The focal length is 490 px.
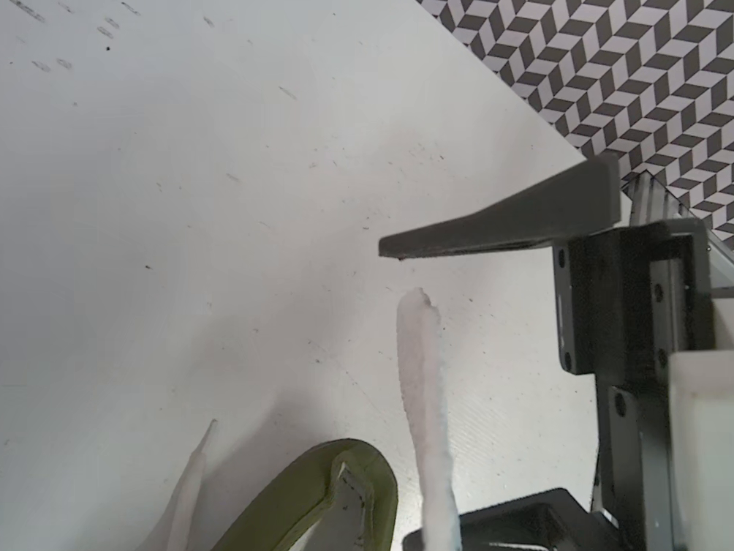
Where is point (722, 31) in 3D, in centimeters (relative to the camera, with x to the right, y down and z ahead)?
(36.9, -23.6, 48.3)

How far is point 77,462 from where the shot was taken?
271mm

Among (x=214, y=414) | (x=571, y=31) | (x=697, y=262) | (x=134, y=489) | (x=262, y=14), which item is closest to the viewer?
(x=697, y=262)

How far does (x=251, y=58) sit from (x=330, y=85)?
0.232 ft

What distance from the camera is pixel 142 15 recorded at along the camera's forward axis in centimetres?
38.7

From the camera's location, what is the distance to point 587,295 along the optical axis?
16.8cm

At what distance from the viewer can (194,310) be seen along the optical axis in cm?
32.6

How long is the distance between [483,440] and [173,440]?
229 mm

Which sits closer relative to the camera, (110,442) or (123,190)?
(110,442)

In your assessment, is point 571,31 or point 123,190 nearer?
point 123,190

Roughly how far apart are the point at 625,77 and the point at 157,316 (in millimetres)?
547

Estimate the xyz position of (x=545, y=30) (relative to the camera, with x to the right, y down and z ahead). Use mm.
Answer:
(207, -262, 548)

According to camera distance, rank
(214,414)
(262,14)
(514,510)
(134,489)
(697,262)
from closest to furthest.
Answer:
(697,262) < (514,510) < (134,489) < (214,414) < (262,14)

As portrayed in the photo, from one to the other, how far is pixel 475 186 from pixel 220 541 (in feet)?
1.193

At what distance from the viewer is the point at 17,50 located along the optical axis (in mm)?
335

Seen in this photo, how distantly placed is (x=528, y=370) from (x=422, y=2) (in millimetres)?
416

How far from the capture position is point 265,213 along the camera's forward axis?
0.373m

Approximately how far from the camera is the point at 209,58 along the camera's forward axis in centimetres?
40.0

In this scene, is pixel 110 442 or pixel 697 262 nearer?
pixel 697 262

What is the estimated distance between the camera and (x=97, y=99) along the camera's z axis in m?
0.348

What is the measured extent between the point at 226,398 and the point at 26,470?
103mm

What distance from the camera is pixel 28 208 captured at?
0.997 ft

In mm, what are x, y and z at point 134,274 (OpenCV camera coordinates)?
(-143, 0, 318)
